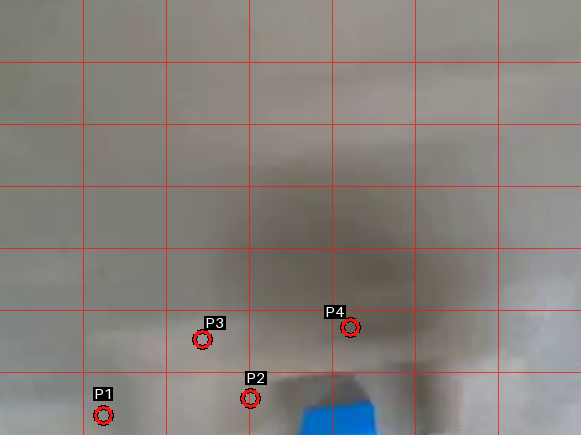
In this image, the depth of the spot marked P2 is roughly 17cm.
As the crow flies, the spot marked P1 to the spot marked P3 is 4cm.
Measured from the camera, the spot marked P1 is 17cm away.
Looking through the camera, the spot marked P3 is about 17cm away.
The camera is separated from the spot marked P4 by 16cm.
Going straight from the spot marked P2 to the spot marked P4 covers 4cm.
